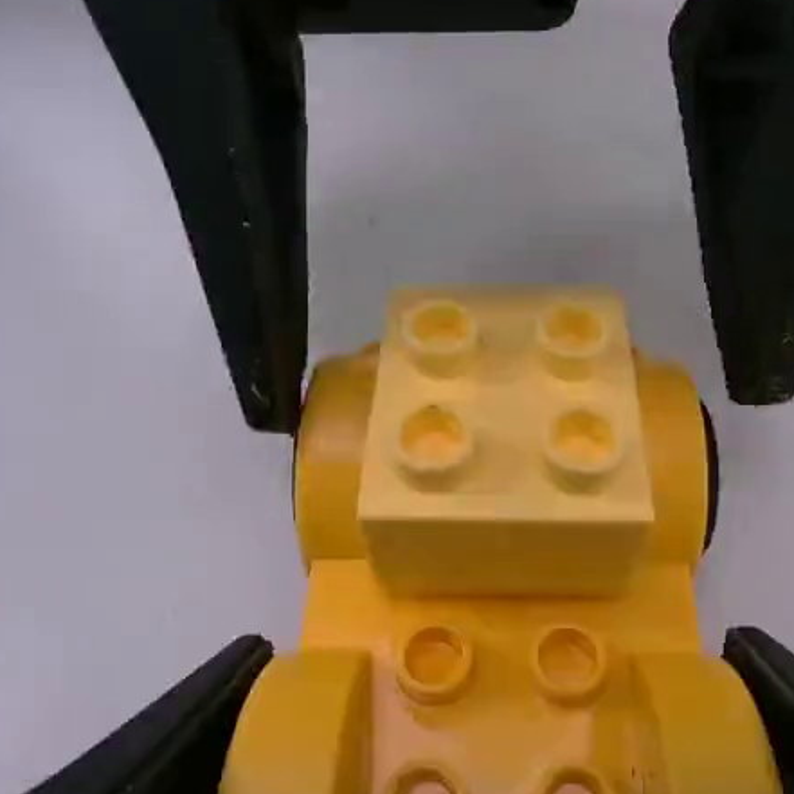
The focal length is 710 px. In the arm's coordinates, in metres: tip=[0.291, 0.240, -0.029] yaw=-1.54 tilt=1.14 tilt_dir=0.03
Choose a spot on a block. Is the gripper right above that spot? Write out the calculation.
Block: at (505, 485)
Going straight down, the gripper lands at: (502, 672)
Gap right in the image ~ 0.000 m
Gap up in the image ~ 0.012 m
Image right, in the arm's axes = (cos(yaw), sin(yaw)) = (cos(-1.54), sin(-1.54)) = (0.031, -1.000)
Image up, in the arm's axes = (-sin(yaw), cos(yaw)) = (1.000, 0.031)
Move = gap right * image right + gap up * image up = 0.000 * (0.031, -1.000) + 0.012 * (1.000, 0.031) = (0.012, 0.000) m
Goal = tip + move = (0.291, 0.240) + (0.012, 0.000) = (0.303, 0.240) m
Distance to move = sqrt(0.012**2 + 0.000**2) = 0.012 m
Lined up (within 0.02 m)? 0.012 < 0.02, so yes
